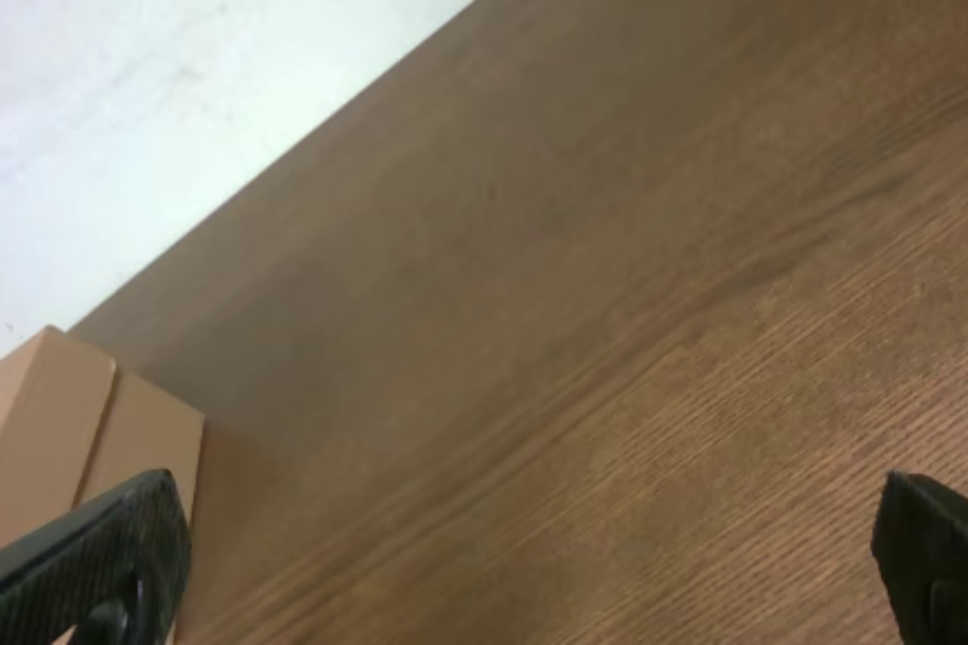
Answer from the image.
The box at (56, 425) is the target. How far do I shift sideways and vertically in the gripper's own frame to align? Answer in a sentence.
The in-plane displacement from the gripper axis to the box at (56, 425) amounts to 0.220 metres left and 0.141 metres down.
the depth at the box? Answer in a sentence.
The z-distance from the camera to the box is 0.327 metres.
